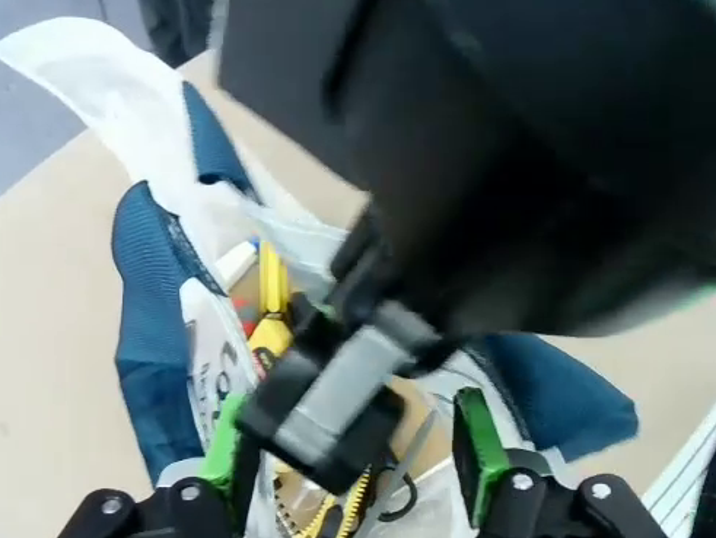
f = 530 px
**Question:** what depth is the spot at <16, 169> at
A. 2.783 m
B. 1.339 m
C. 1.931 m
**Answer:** B

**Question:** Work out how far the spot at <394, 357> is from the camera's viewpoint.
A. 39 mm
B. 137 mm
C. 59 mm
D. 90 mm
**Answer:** D

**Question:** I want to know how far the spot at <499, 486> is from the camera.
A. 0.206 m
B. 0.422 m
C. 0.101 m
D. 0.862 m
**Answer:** C

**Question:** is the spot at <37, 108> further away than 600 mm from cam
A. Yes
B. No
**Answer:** A

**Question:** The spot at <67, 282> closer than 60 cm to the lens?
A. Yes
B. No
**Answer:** A

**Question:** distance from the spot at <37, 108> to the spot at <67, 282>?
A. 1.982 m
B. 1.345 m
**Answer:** B

